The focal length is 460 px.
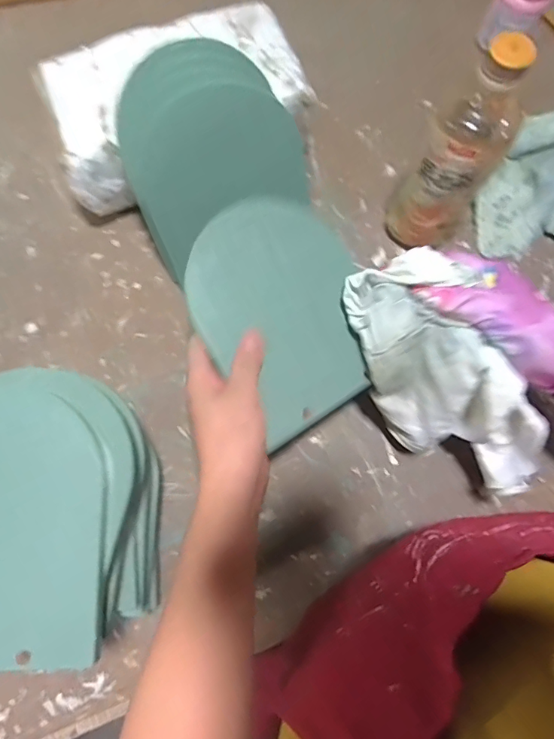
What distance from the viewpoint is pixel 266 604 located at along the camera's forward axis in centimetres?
41.0

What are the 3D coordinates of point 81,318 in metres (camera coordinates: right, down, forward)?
(-0.202, -0.052, 0.471)

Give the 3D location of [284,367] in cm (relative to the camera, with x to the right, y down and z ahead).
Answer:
(0.7, -0.2, 39.7)

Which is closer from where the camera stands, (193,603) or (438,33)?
(193,603)

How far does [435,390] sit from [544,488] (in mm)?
177

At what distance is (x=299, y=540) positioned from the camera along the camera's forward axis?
42.6cm

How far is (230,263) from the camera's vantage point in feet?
1.154

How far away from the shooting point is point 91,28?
55.3 cm

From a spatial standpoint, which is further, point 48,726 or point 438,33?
point 438,33

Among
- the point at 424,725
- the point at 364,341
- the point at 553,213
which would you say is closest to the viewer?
the point at 424,725

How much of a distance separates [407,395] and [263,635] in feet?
0.815

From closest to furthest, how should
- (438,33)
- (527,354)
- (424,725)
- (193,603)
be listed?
1. (424,725)
2. (193,603)
3. (527,354)
4. (438,33)

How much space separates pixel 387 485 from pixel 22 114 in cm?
57.4

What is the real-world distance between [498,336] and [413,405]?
0.096 metres

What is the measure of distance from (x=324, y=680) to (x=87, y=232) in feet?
1.511

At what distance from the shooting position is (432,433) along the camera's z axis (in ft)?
1.284

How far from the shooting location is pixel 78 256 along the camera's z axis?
1.590 ft

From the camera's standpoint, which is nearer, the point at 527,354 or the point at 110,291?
the point at 527,354

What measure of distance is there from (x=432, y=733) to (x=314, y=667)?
0.081m

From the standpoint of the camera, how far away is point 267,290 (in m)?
0.364

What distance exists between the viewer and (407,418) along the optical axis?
15.46 inches

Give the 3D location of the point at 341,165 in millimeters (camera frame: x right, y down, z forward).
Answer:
(72, -230, 513)

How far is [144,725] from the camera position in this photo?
0.255 m
